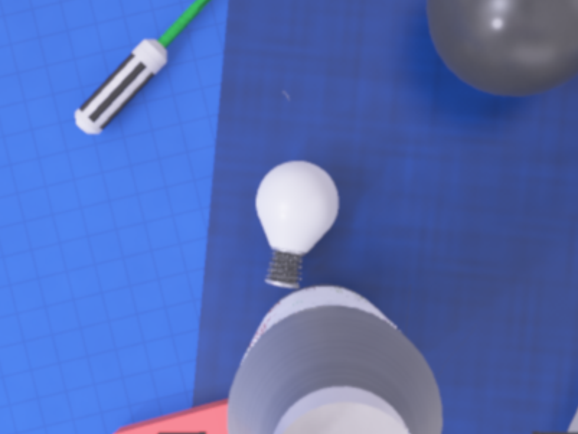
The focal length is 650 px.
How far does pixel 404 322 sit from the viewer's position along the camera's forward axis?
0.26 m

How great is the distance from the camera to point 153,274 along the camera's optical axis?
0.871 ft

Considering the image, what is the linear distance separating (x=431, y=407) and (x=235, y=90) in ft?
0.52

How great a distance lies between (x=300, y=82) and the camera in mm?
266

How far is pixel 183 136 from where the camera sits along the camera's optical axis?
0.27 metres

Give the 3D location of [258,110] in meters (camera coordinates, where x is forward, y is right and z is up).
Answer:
(0.266, -0.012, 0.043)

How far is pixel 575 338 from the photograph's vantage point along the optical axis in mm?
260

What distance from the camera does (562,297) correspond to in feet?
0.85

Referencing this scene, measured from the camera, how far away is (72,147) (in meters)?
0.27

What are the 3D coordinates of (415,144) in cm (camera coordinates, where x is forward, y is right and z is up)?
(26.4, 5.2, 2.9)

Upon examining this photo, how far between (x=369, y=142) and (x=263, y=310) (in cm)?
8.1

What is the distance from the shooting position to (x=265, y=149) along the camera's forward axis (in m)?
0.27

